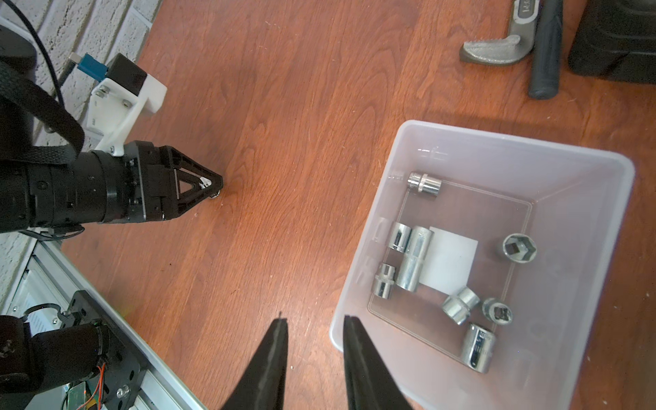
**Question:** Check if the surface at (545, 295) is closer to camera than the surface at (409, 339).
[A] No
[B] Yes
**Answer:** [B] Yes

**Question:** closer to camera: the surface at (403, 328) or the storage box seen at (400, 142)?
[A] the storage box seen at (400, 142)
[B] the surface at (403, 328)
**Answer:** [A] the storage box seen at (400, 142)

**Question:** Compute the depth of the surface at (339, 364) in camera coordinates.
[A] 0.10m
[B] 0.20m
**Answer:** [B] 0.20m

